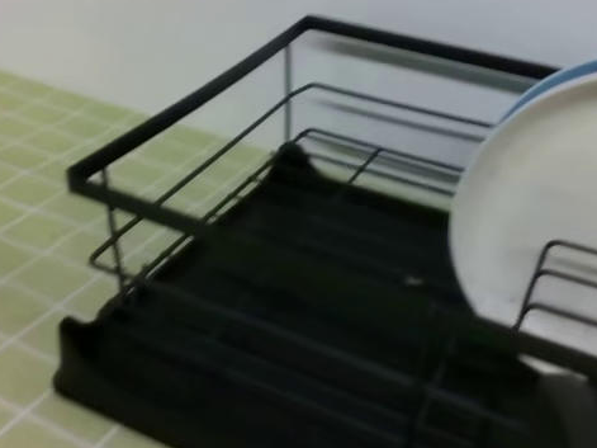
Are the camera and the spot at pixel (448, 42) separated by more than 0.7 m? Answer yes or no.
No
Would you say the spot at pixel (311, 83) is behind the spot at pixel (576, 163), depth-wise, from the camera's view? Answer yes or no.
Yes
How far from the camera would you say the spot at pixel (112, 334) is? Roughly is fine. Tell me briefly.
Approximately 0.46 m.
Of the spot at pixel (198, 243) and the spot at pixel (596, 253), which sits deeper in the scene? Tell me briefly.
I think the spot at pixel (198, 243).
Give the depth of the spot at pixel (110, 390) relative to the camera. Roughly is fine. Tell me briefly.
Close to 0.41 m.
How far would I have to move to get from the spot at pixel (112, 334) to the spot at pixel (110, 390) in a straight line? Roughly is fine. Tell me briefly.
approx 0.05 m
